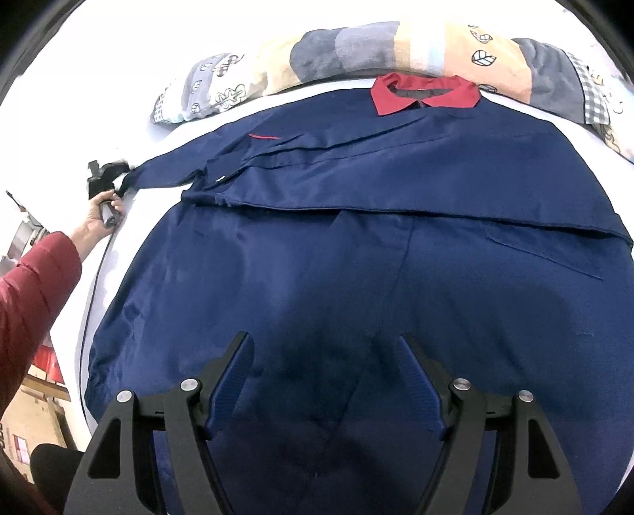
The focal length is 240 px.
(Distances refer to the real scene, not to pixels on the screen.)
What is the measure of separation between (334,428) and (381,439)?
0.03m

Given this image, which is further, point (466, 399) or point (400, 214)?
point (400, 214)

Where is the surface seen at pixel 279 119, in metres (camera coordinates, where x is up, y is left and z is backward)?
(0.246, 0.066, -0.336)

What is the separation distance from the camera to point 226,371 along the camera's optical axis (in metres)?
0.08

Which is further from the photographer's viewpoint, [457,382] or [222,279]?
[222,279]

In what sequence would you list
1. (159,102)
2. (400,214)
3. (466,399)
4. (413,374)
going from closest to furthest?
(466,399), (413,374), (400,214), (159,102)

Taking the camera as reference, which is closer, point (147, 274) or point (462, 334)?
point (462, 334)

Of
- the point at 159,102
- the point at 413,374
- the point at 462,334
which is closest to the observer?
the point at 413,374

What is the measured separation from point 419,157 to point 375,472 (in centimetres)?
24.7

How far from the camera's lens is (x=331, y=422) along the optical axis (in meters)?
0.12

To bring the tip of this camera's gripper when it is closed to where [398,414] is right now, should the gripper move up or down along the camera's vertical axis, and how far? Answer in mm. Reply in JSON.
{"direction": "down", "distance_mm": 41}

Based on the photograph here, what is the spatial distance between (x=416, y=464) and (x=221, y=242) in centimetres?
23.2

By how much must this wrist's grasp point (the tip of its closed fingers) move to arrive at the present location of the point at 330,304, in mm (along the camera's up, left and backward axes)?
(16, -5, -29)

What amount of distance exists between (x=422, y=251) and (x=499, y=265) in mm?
58

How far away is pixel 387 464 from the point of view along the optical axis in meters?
0.10

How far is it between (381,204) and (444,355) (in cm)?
12.1

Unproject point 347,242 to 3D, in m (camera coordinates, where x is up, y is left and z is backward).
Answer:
(0.022, -0.020, -0.179)

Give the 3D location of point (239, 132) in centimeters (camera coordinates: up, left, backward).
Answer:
(25.1, 14.5, -37.2)

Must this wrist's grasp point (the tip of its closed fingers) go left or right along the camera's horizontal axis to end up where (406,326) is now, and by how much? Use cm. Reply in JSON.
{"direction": "right", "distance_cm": 5.0}

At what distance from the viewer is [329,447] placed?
0.370ft

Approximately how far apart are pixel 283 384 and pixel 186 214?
0.23m

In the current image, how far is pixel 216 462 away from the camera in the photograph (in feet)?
0.39

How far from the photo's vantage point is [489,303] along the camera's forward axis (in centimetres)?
12.8

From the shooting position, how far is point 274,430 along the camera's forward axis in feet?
0.41

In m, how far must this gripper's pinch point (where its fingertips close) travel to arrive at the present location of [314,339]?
0.02

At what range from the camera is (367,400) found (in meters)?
0.12

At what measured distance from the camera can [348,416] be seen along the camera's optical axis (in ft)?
0.39
